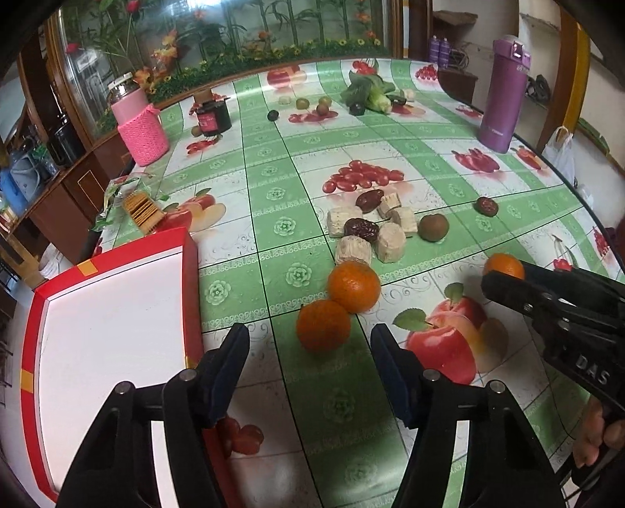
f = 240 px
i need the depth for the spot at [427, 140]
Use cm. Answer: It's roughly 29.4 cm from the lens.
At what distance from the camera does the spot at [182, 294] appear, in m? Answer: Close to 0.145 m.
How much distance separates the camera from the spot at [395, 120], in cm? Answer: Approximately 34.0 cm.
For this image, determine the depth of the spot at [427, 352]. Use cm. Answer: 13.8 cm from the camera.
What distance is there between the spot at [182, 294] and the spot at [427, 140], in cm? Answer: ~36.3 cm
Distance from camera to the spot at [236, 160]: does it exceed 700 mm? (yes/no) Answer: No.
